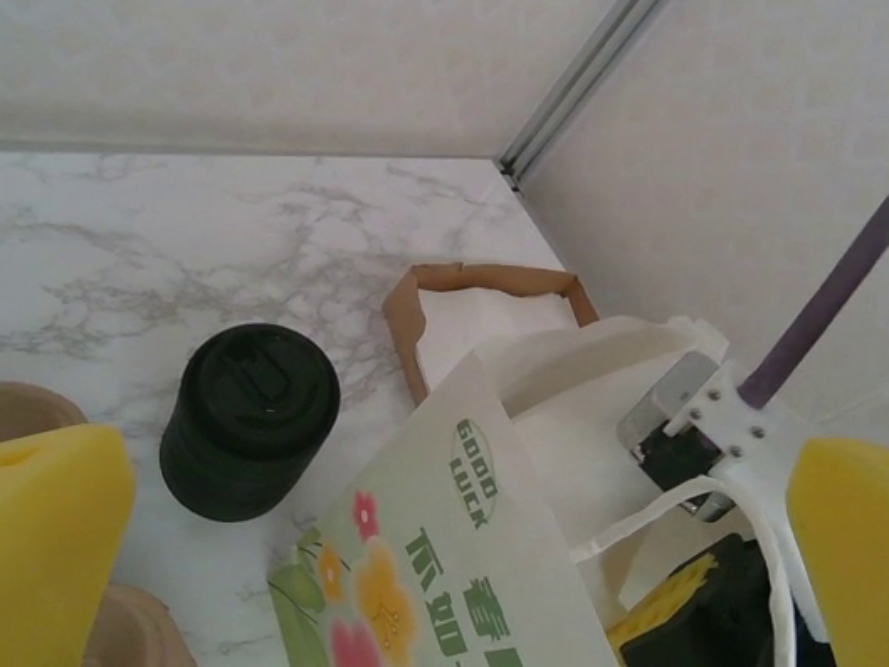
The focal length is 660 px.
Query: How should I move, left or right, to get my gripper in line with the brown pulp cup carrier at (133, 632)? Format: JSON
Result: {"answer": "left"}
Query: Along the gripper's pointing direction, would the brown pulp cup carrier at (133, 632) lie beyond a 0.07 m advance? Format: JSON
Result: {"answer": true}
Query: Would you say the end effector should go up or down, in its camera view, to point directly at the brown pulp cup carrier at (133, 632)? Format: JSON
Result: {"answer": "down"}
